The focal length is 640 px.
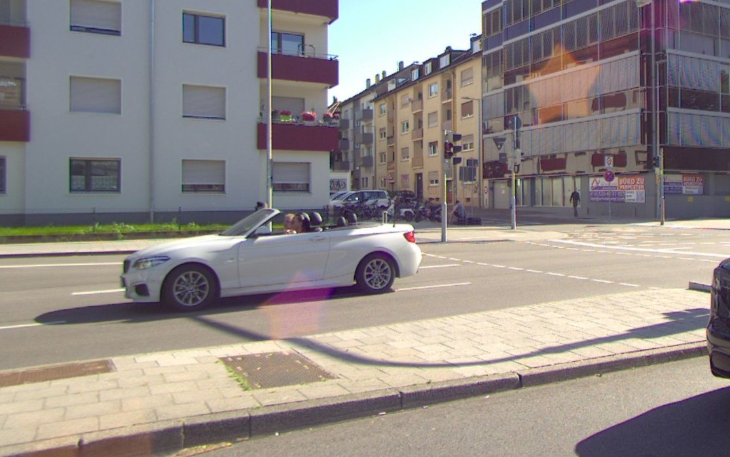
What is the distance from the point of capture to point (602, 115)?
37.8 m

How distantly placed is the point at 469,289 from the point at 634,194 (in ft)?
100

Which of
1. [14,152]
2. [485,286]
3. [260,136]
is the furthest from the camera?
[260,136]

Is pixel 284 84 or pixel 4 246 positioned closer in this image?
pixel 4 246

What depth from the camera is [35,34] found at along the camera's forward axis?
2370 cm

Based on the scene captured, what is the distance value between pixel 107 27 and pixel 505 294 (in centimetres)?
2314

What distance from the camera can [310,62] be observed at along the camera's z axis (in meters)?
27.2

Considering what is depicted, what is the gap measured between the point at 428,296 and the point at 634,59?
3151 centimetres

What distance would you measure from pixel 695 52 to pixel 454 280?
32.3 meters

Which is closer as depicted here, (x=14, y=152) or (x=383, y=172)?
(x=14, y=152)

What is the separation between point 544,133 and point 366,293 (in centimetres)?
3615

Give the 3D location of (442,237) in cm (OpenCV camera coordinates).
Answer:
(129, 14, 1056)

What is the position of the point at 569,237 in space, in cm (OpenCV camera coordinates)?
(655, 29, 2001)

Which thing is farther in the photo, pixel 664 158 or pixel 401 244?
pixel 664 158

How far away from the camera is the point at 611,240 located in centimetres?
1845

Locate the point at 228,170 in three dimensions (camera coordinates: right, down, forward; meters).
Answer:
(-5.23, -2.23, 26.28)

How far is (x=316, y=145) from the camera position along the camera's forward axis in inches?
1088

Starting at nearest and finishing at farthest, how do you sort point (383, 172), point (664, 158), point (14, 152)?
1. point (14, 152)
2. point (664, 158)
3. point (383, 172)

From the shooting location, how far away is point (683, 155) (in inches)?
1403

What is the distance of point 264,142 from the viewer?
926 inches

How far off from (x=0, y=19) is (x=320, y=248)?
20.5 m

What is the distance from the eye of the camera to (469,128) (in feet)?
177

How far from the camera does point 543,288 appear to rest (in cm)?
935
